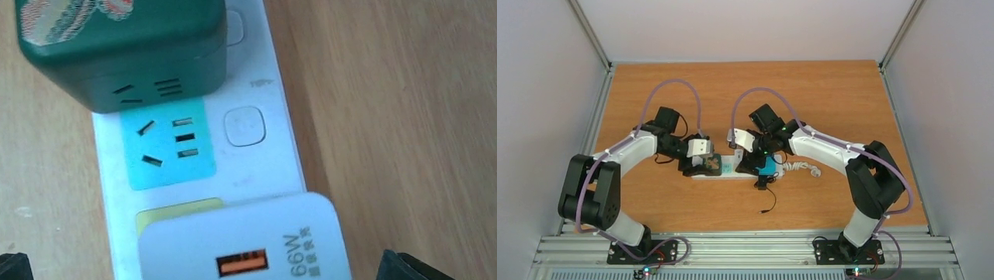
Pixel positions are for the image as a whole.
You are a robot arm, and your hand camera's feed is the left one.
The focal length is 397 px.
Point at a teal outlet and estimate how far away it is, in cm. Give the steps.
Position in the image: (169, 142)
Opposite edges: (124, 152), (209, 137)
Size in pixels = sqrt((209 - 124)^2 + (152 - 137)^2) = 86 px
True size: about 3.4 cm
Depth = focal length * true size / size in pixels = 397 * 3.4 / 86 = 15.7 cm
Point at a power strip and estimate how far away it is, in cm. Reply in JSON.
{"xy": [270, 157], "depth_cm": 15.2}
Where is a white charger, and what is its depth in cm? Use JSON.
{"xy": [245, 263], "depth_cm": 9.7}
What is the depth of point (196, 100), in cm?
15.7
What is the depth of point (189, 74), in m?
0.127
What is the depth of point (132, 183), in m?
0.152
